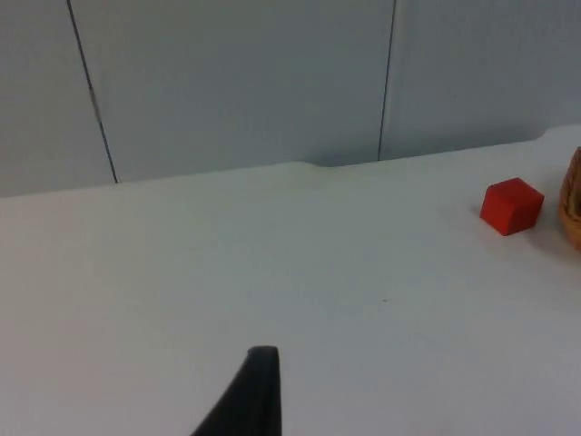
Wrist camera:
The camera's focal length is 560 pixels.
The depth of the red cube @ (511, 206) is 68 cm.
In camera coordinates, pixel (381, 250) has a depth of 68 cm.
Judging by eye, pixel (45, 84) is 68 cm from the camera.
In this image, the depth of pixel (329, 33) is roughly 73 cm.
